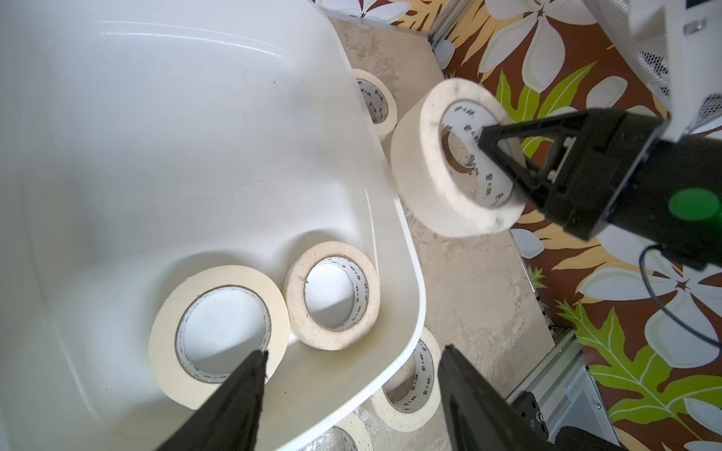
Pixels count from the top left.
The range from the camera to the spot at (145, 189) is 27.1 centimeters.
Looking at the spot at (548, 184) and the spot at (249, 181), what sits nearer the lens is the spot at (548, 184).
Comparing how far the spot at (624, 291) and the spot at (263, 185) are from the camera, the nearer is the spot at (263, 185).
The distance between the lens and the spot at (643, 186) is 13.9 centimeters.
The 3D distance between the spot at (643, 186) and the spot at (145, 189) comes to 40.8 centimeters.
Measured from the camera, the spot at (61, 419) is 17.1 centimeters away.
